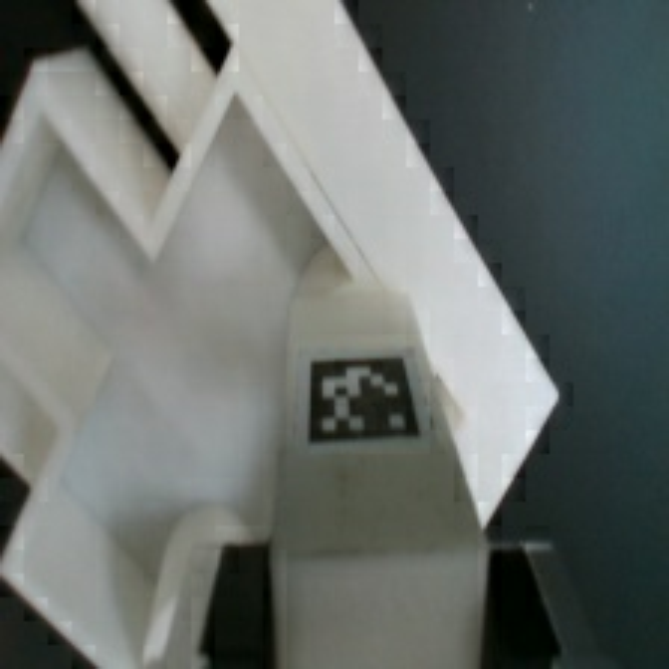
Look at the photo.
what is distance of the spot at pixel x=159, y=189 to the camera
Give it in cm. 12.9 centimetres
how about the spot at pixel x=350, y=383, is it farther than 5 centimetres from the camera Yes
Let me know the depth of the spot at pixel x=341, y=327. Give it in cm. 9.8 centimetres
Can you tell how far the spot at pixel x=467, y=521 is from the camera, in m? 0.069 metres
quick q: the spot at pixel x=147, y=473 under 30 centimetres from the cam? Yes
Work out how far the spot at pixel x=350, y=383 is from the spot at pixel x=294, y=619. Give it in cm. 2.8 centimetres
